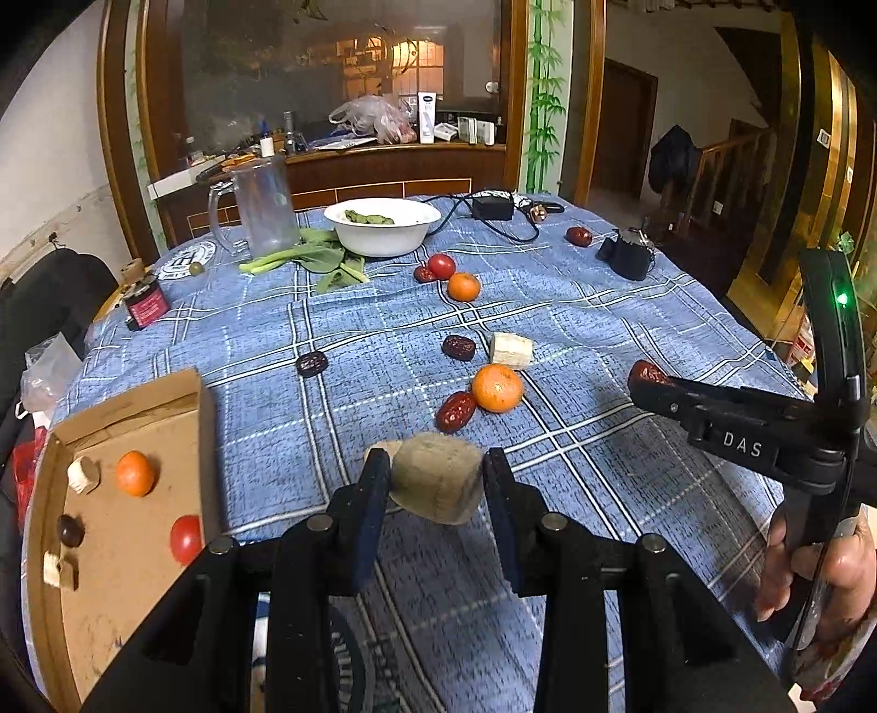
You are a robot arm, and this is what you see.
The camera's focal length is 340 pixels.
<question>Would the lens need a shorter focus distance for the orange @ (497, 389) than for the tomato @ (439, 263)?
Options: yes | no</question>
<answer>yes</answer>
<question>If an ultrasonic sensor beside the lens pinged both, which echo would return last: the tomato @ (439, 263) or the orange @ (497, 389)?
Options: the tomato | the orange</question>
<answer>the tomato</answer>
<question>In pixel coordinates where y counts downward from the top row, which of the orange @ (497, 389) or the tomato @ (439, 263) has the smaller y value?
Options: the orange | the tomato</question>
<answer>the tomato</answer>
